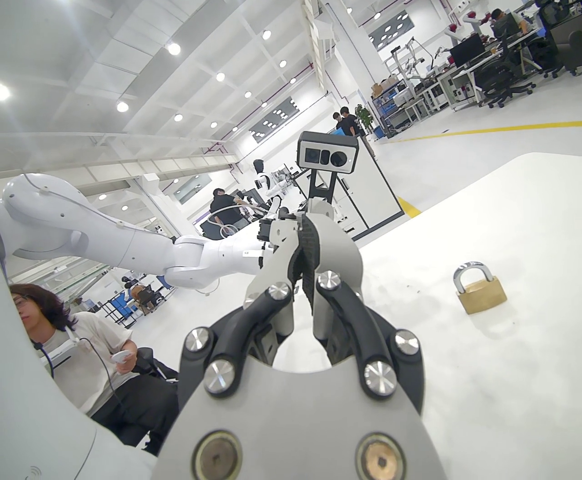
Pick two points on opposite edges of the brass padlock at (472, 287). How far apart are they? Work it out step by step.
Physical span ~ 4.4 cm
Edge pixels: (457, 295), (496, 277)
Apparent span = sqrt((496 - 457)**2 + (295 - 277)**2) = 43 px
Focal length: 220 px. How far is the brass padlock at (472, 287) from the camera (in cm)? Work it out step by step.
Distance from the camera = focal length * physical span / apparent span = 220 * 4.4 / 43 = 22.5 cm
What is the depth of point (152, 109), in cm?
462.3
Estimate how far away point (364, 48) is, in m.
5.300
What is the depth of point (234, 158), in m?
6.953
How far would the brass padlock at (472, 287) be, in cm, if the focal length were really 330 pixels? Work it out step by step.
Distance from the camera = focal length * physical span / apparent span = 330 * 4.4 / 43 = 33.8 cm
